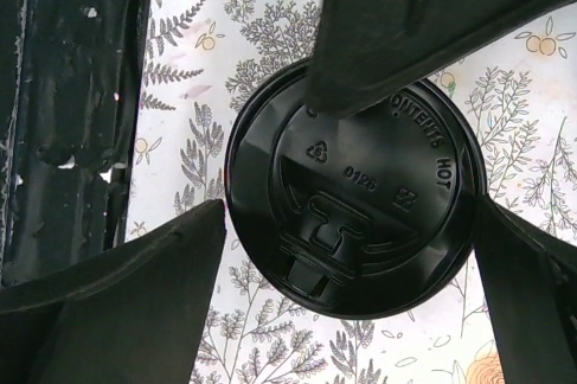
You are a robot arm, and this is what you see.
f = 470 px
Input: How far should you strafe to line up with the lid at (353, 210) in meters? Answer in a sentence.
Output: The side offset from the fingertips to the lid at (353, 210) works out to 0.002 meters right.
